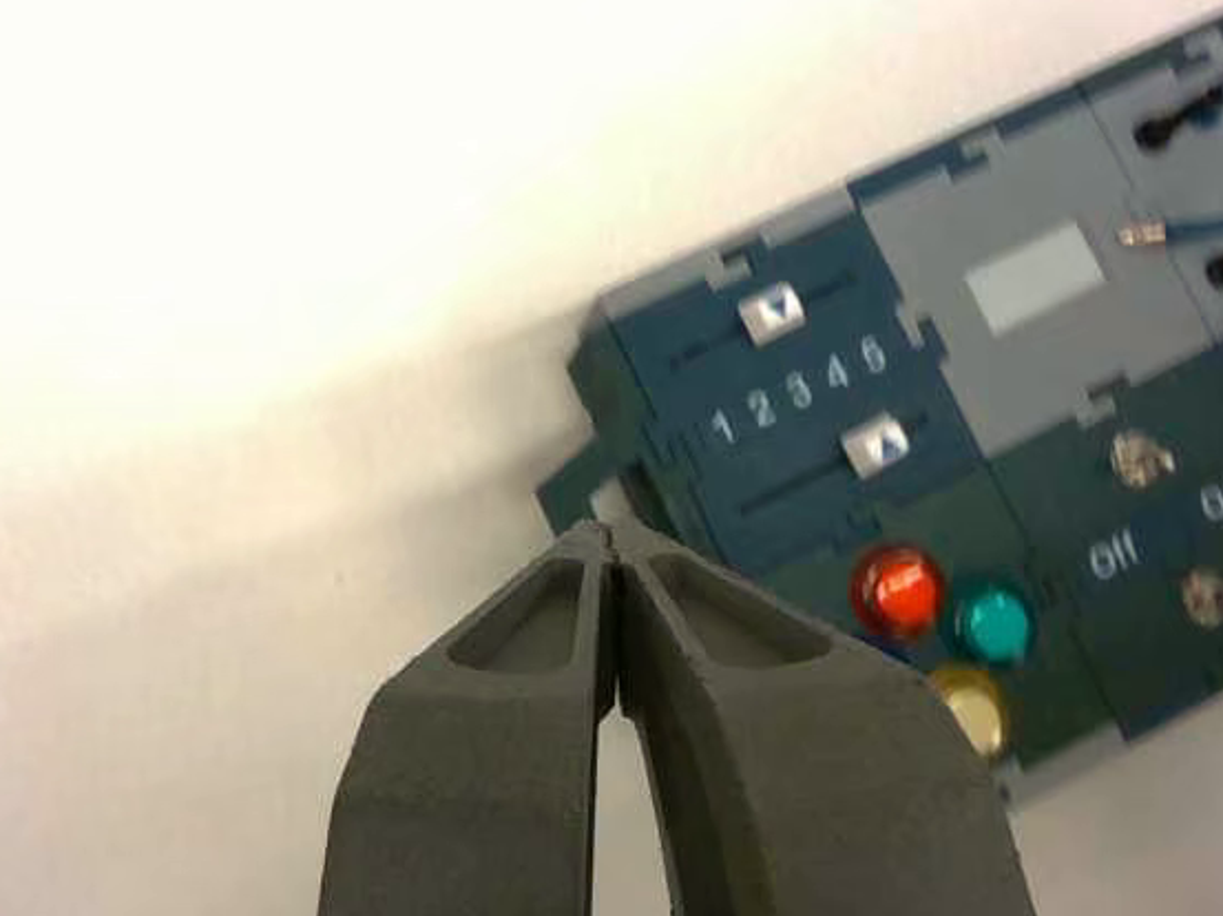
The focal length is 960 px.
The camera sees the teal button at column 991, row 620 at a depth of 31.8 centimetres.
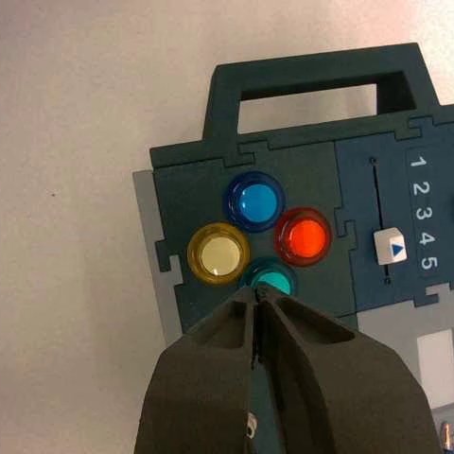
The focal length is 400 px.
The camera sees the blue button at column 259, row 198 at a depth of 20.7 centimetres.
